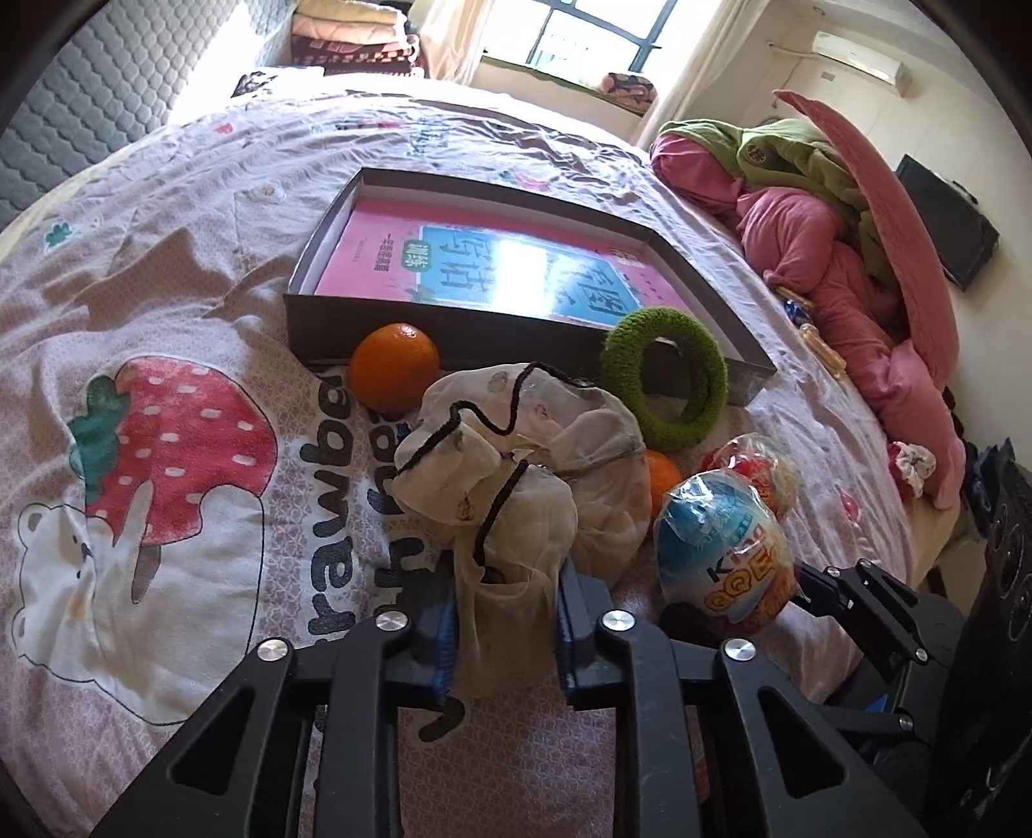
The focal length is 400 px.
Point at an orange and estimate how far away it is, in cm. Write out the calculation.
Pixel: (392, 368)
Endpoints: (367, 407), (419, 330)
Size in the image = √((419 − 367)² + (407 − 330)²) = 93 px
Real size ≈ 3.7 cm
Depth = focal length × real size ÷ size in the image = 400 × 3.7 ÷ 93 = 15.9 cm
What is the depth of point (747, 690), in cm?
5.2
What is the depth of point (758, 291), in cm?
44.0
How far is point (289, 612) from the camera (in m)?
0.102
